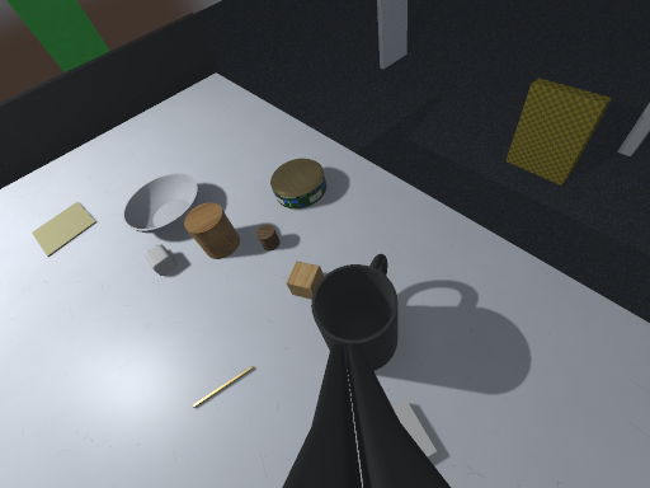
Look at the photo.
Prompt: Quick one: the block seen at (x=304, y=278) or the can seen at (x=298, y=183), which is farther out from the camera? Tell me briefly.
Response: The can is deeper.

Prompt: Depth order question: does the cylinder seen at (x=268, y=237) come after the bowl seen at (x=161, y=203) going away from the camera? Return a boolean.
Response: False

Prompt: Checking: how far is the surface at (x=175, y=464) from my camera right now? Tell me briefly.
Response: The depth is 33.0 cm.

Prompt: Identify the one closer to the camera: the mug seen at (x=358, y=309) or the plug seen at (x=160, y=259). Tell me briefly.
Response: Closer: the mug

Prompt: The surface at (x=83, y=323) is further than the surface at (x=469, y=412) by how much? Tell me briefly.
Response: Roughly 14.2 cm farther from the camera.

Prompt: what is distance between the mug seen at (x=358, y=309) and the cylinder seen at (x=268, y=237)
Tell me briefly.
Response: Approximately 15.8 cm.

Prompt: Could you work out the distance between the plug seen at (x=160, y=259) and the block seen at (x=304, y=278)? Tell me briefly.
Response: Just about 21.8 cm.

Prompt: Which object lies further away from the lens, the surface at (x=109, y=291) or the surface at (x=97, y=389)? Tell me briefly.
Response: The surface at (x=109, y=291) is the more distant one.

